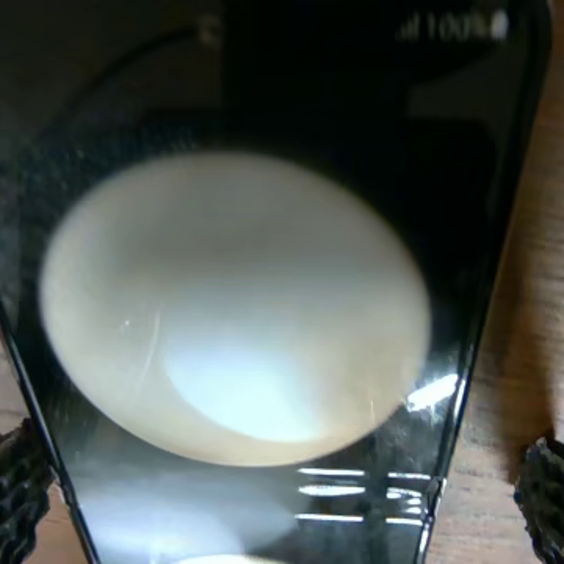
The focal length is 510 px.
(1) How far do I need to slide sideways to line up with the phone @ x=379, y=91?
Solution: 0.4 inches right, approximately.
